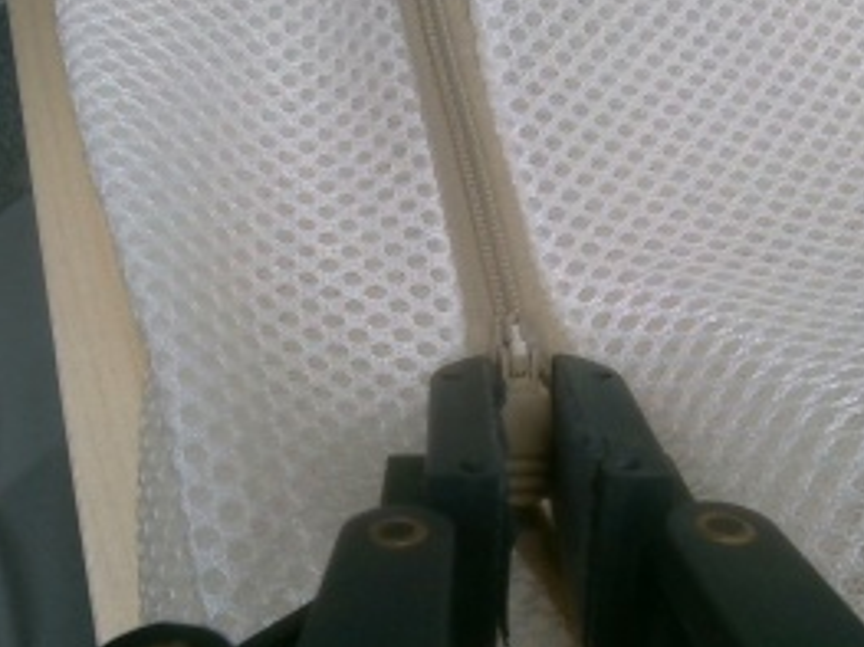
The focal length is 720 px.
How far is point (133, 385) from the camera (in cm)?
14.4
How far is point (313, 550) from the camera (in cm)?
9.0
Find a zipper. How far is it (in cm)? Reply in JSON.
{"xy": [510, 333], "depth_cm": 10.0}
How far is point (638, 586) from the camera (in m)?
0.074
